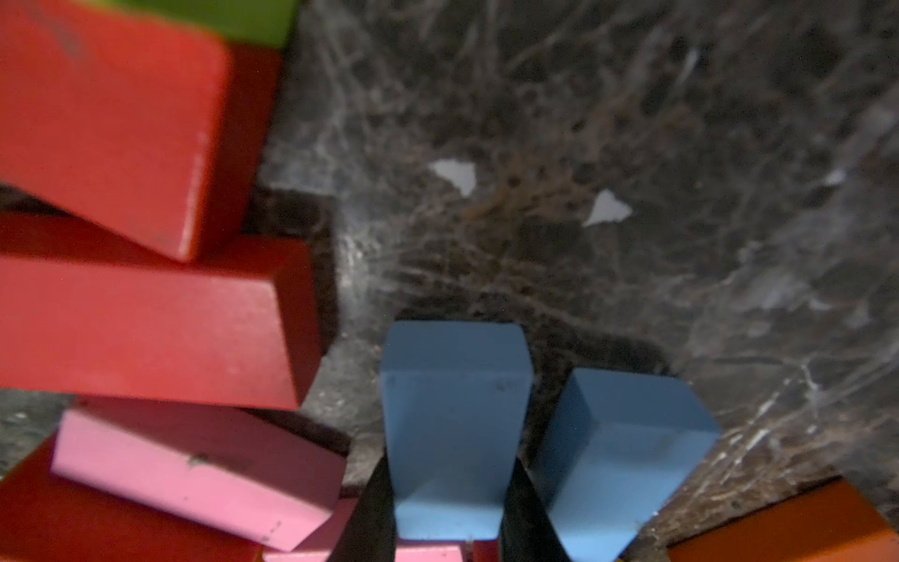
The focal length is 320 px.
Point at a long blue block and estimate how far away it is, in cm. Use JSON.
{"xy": [457, 371], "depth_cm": 5.9}
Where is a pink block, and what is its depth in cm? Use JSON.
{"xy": [198, 461], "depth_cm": 7.1}
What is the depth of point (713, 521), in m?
0.112
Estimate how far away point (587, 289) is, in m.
0.066
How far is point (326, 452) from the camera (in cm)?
9.0
